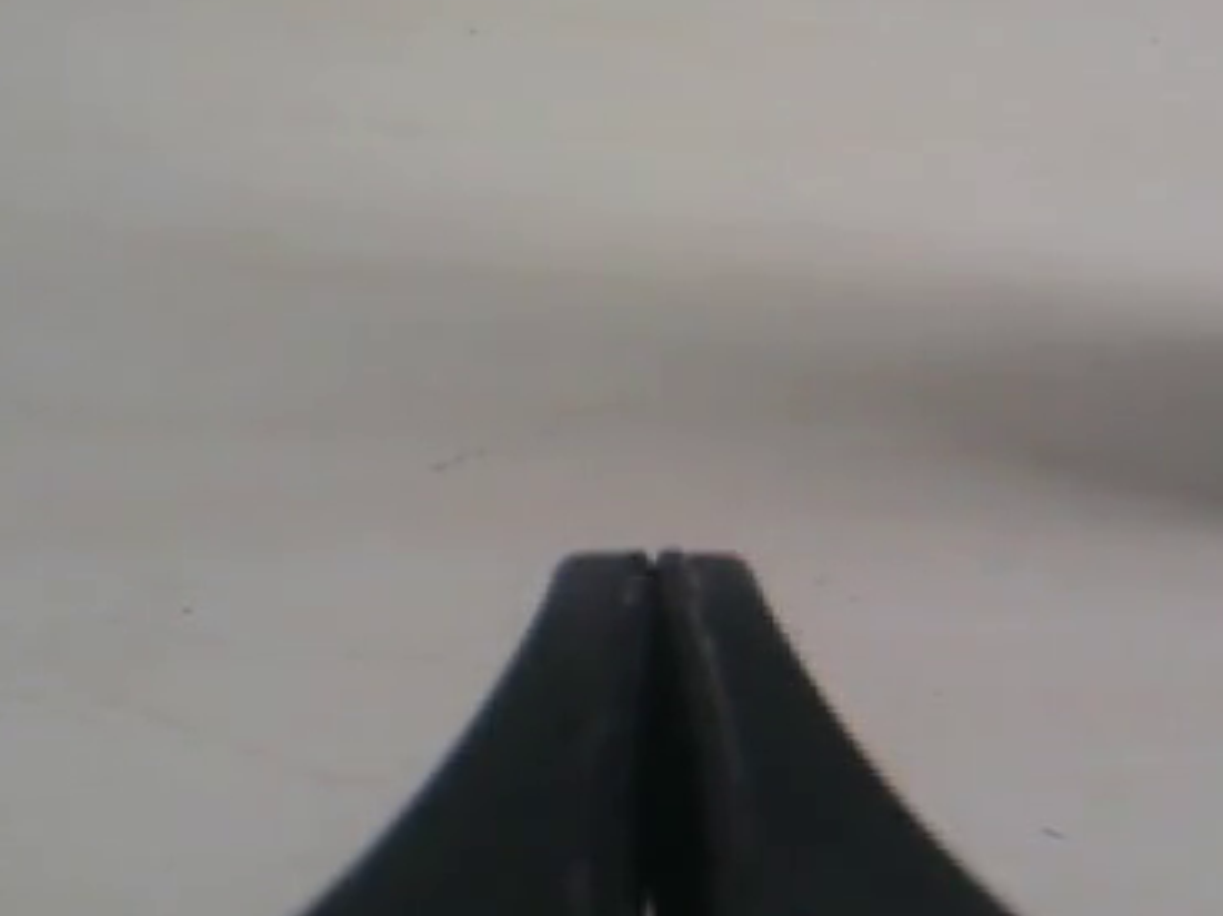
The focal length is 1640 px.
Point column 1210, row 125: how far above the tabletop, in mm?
0
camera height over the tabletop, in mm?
264
